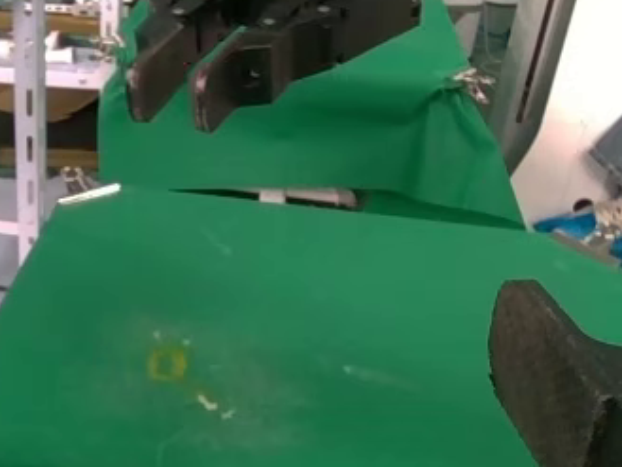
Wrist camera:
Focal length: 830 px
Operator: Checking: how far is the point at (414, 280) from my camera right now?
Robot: It's about 33.5 in away.
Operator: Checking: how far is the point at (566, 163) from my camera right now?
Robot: It's about 81.5 in away.
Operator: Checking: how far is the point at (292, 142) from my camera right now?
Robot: It's about 57.1 in away.
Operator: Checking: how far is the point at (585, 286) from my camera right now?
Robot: It's about 34.7 in away.
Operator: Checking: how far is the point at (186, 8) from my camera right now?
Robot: It's about 13.3 in away.
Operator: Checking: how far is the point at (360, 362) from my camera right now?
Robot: It's about 28.8 in away.
